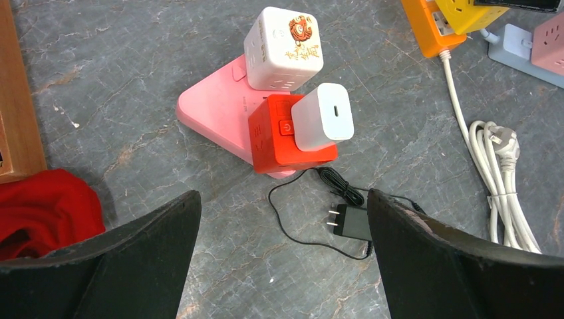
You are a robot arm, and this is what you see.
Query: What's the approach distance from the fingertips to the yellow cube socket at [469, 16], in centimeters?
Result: About 24.7 cm.
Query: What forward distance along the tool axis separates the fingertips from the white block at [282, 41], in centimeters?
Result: About 15.6 cm.
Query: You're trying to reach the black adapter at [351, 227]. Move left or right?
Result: Right.
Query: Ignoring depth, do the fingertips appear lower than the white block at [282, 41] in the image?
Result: Yes.
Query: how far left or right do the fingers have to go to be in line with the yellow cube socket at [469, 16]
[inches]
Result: Right 8.3 in.
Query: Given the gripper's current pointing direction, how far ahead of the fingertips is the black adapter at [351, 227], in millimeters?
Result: About 59 mm.
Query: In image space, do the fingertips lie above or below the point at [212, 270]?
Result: Above.
